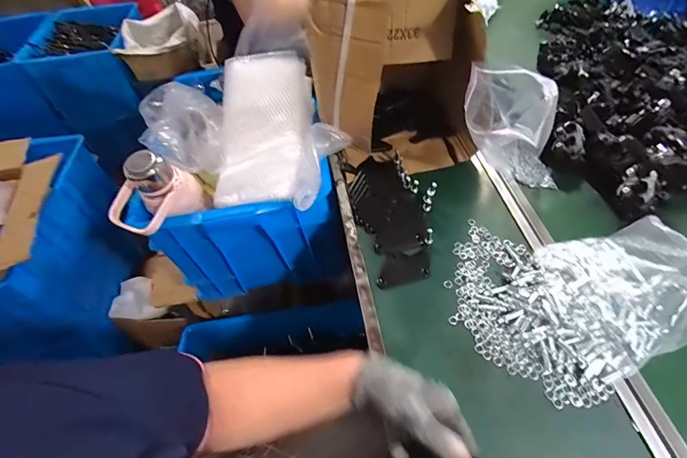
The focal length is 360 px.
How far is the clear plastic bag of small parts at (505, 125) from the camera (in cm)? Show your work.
Edges: (518, 66), (519, 182)
Actual size ≈ 19.2 cm
Apparent size = √((519 - 518)² + (182 - 66)²) = 116 px
Depth = focal length · actual size / apparent size = 360 · 19.2 / 116 = 59.6 cm
